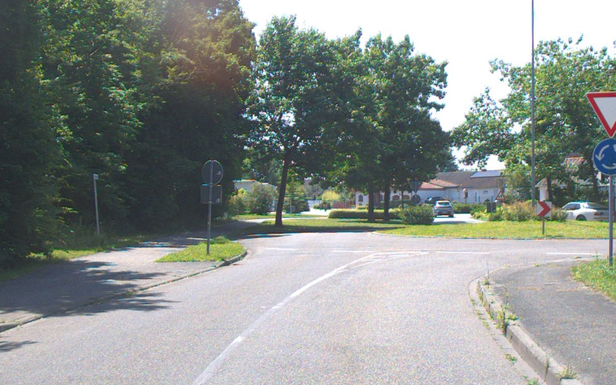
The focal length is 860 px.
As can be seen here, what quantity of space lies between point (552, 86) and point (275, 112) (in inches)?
819

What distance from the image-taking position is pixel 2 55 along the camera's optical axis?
64.8 ft

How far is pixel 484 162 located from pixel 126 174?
3501 cm

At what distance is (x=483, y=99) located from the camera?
2378 inches

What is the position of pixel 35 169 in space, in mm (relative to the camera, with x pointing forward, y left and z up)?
(20350, 6323, 514)

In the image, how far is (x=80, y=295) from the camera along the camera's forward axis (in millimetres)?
15141

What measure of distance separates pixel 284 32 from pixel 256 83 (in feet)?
14.6

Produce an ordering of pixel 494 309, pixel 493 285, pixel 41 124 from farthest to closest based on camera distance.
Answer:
pixel 41 124 > pixel 493 285 > pixel 494 309

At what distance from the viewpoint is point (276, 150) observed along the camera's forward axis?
4520 cm

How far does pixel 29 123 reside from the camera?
66.0ft

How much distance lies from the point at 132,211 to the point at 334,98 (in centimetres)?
1171

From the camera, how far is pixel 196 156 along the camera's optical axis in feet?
127

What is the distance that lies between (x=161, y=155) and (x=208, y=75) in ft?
15.7

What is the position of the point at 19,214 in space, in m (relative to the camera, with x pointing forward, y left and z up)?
(19.81, 6.52, -0.47)

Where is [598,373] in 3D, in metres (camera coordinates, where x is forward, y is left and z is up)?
(7.19, -2.47, -1.46)

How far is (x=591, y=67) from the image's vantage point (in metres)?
53.7

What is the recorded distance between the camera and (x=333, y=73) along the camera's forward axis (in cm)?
4684

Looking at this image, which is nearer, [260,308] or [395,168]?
[260,308]

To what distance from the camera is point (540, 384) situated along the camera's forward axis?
7224 millimetres

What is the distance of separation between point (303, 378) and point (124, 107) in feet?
78.1

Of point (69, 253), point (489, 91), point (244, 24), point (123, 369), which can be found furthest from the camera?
point (489, 91)

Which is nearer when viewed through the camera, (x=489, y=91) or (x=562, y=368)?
(x=562, y=368)

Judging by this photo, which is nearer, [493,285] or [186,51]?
[493,285]
